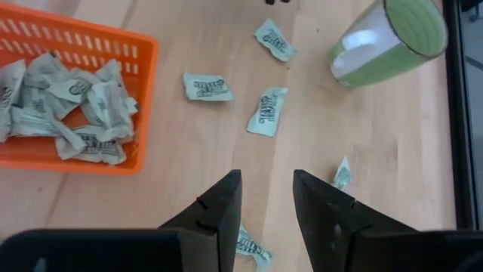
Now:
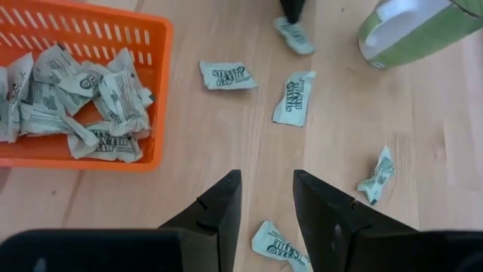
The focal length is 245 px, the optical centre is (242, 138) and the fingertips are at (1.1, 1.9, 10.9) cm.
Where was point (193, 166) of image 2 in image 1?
[172, 170]
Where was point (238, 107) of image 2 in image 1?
[216, 117]
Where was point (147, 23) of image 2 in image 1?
[135, 40]
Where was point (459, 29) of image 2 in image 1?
[408, 63]
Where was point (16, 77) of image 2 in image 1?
[7, 81]
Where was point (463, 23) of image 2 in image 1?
[410, 59]
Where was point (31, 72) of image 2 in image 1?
[23, 78]
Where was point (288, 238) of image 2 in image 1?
[253, 235]
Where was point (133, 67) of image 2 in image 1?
[120, 76]
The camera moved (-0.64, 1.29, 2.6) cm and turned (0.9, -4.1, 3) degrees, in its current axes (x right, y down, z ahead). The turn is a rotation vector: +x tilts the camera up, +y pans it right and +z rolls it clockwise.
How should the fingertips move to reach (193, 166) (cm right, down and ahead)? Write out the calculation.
Match in image 1: (172, 170)
Lens distortion: small
Without the rotation = (172, 170) rotated by (-0.9, 4.1, -3) degrees = (192, 176)
Parallax in y = 176 − 166 = 10 px
Pixels from centre = 176 − 138 = 38 px
Depth = (focal length × move down − pixels from centre × move ahead) / parallax = (245 × 1.29 − 38 × 2.6) / 10 = (316.05 − 98.8) / 10 = 217.25 / 10 = 21.7 cm
Right of the camera = (x − centre x) × depth / focal length = (193 − 242) × 21.7 / 245 = -4.3 cm
Down from the camera = (y − centre y) × depth / focal length = (166 − 138) × 21.7 / 245 = 2.5 cm
From the fingertips = (right, down, depth) − fingertips = (-4.3, 2.5, 21.7) − (1.1, 1.9, 10.9) = (-5.4, 0.6, 10.8) cm
Between the fingers? no
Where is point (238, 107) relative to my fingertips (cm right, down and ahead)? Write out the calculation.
Match in image 1: (216, 117)
Lens distortion: small
Without the rotation = (216, 117) rotated by (-0.9, 4.1, -3) degrees = (233, 122)
Parallax in y = 122 − 107 = 15 px
Pixels from centre = 122 − 138 = -16 px
Depth = (focal length × move down − pixels from centre × move ahead) / parallax = (245 × 1.29 − (-16) × 2.6) / 15 = (316.05 − (-41.6)) / 15 = 357.65 / 15 = 23.8 cm
Right of the camera = (x − centre x) × depth / focal length = (238 − 242) × 23.8 / 245 = -0.4 cm
Down from the camera = (y − centre y) × depth / focal length = (107 − 138) × 23.8 / 245 = -3.0 cm
From the fingertips = (right, down, depth) − fingertips = (-0.4, -3.0, 23.8) − (1.1, 1.9, 10.9) = (-1.5, -4.9, 12.9) cm
Between the fingers? no
